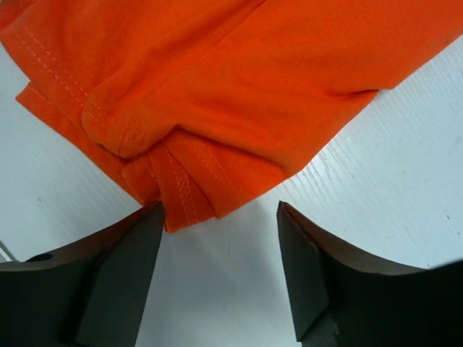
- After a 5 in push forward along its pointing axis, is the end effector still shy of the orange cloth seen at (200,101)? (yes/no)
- No.
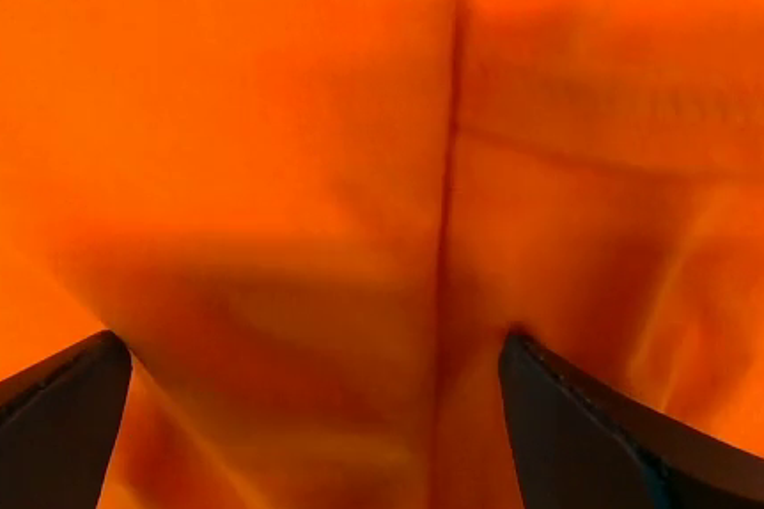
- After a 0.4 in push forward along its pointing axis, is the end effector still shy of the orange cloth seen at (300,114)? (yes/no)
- Yes.
